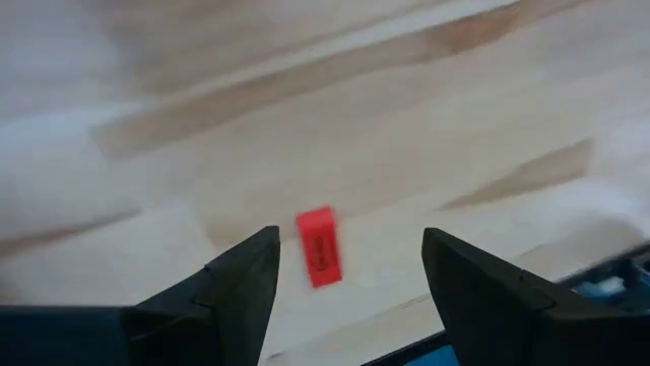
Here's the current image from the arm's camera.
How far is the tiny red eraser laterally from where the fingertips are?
Left 0.6 in.
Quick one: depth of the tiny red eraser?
7.6 in.
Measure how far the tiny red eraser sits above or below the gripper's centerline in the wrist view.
Down 1.7 in.
